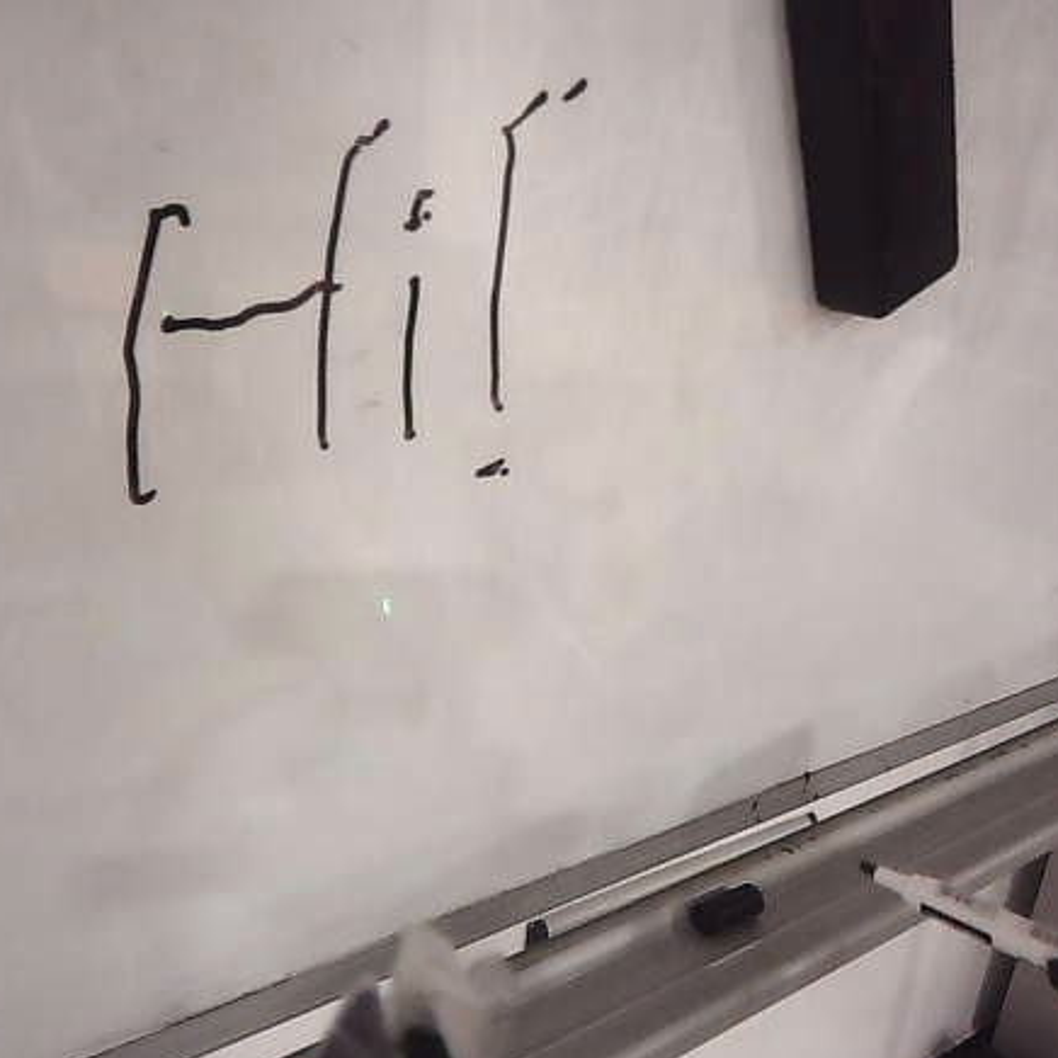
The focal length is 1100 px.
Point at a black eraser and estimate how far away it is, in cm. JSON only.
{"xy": [872, 59], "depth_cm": 35.0}
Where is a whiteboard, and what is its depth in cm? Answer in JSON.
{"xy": [74, 763], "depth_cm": 31.0}
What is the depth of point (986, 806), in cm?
60.9
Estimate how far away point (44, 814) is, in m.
0.311
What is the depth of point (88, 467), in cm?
28.0
